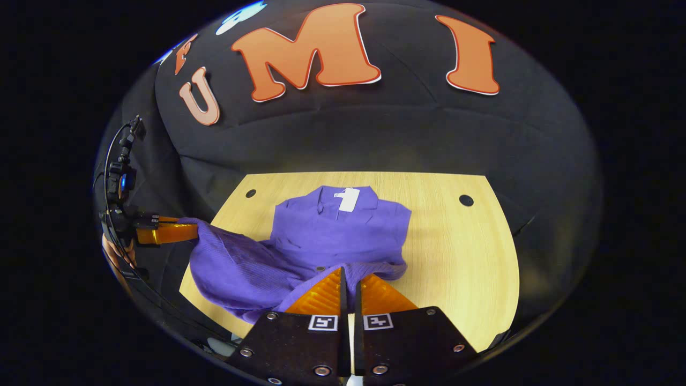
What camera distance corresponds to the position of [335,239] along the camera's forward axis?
43.6 centimetres

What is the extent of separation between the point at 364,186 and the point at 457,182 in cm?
35.6

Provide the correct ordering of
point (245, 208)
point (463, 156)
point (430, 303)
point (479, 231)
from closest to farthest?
point (430, 303) < point (479, 231) < point (463, 156) < point (245, 208)

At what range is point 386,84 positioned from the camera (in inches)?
12.21

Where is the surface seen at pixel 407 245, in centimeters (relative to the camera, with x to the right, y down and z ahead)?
(16.0, 13.7, 40.7)

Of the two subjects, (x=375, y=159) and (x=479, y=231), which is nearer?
(x=479, y=231)

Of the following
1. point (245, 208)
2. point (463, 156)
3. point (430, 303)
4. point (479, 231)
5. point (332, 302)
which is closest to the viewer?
point (332, 302)

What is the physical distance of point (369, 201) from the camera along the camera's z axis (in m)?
0.522

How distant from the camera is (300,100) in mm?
382

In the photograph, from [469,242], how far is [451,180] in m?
0.289

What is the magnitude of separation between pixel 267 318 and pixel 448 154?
612mm

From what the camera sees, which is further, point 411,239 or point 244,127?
point 244,127

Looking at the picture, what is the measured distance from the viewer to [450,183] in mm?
544

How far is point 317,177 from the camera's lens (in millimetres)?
680

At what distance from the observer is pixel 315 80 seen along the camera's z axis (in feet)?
1.045

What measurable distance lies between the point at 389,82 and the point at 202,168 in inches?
37.00

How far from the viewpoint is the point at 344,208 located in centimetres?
52.6

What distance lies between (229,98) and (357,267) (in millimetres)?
612

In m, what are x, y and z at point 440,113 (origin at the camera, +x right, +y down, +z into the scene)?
(0.251, -0.250, 0.351)

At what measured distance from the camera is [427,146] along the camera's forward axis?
18.50 inches

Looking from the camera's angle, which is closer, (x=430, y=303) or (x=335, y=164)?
(x=430, y=303)

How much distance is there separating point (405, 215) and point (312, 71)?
0.494 metres

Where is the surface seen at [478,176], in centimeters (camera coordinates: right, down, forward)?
(53.6, -9.7, 53.7)
